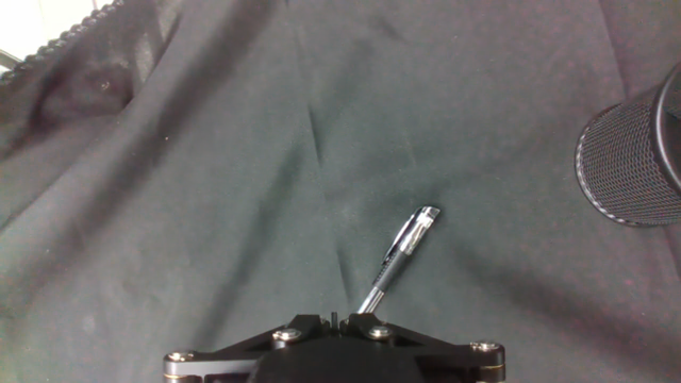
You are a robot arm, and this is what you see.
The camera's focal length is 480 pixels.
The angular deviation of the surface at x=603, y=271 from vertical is 90°.
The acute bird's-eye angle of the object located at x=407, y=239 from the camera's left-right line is 56°.
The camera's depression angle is 83°.
